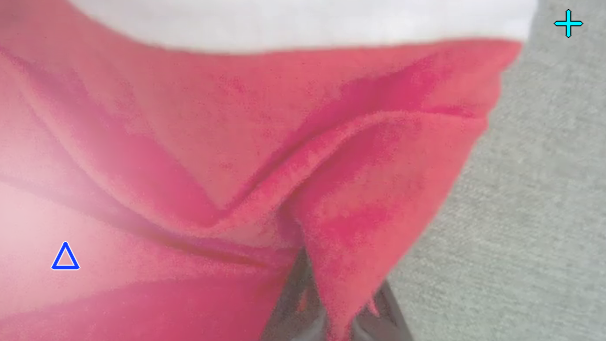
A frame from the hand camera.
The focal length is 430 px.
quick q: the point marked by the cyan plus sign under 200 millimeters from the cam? Yep
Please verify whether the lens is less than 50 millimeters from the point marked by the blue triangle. Nope
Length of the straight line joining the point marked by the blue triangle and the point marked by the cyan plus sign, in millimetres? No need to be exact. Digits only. 128
